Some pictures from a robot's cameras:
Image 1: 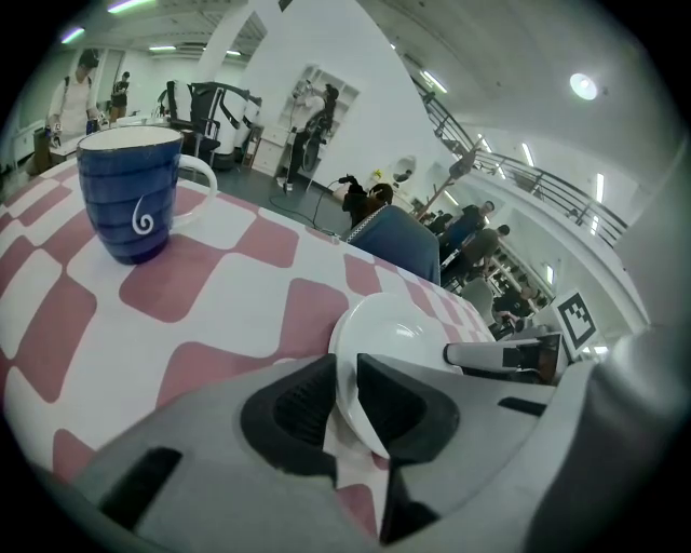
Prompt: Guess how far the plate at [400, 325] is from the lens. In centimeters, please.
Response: 15.1 cm.

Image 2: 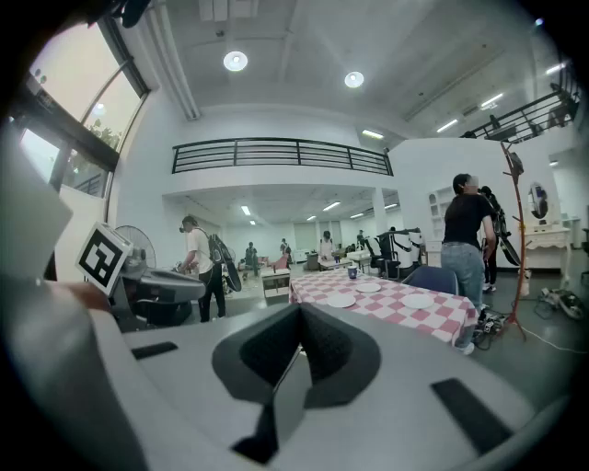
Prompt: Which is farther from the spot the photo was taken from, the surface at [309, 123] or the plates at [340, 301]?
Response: The surface at [309, 123].

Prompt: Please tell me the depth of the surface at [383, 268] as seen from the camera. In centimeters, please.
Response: 249.3 cm.

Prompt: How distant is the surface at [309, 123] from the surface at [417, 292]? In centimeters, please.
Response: 453.5 cm.

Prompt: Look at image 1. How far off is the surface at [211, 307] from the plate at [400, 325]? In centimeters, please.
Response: 16.3 cm.

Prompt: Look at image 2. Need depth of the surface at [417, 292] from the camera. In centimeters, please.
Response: 59.4 cm.

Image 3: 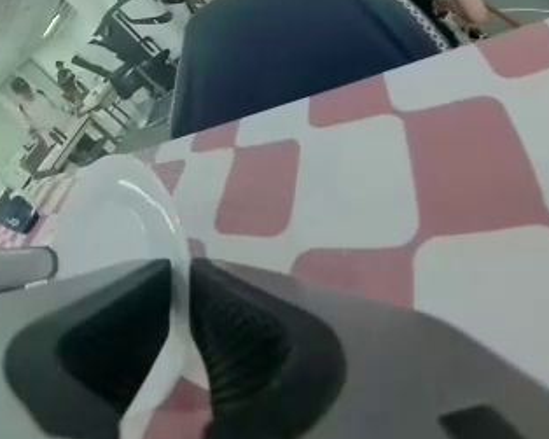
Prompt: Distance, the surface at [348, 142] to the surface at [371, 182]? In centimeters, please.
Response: 3.8 cm.

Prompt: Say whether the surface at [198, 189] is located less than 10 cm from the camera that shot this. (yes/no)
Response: No.

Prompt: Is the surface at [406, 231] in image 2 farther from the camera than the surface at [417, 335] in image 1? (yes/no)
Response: Yes.

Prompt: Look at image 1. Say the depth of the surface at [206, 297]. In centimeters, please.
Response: 10.2 cm.

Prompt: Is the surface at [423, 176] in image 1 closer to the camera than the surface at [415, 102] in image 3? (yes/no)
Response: No.

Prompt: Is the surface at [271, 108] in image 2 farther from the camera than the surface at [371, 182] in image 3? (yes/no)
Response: Yes.

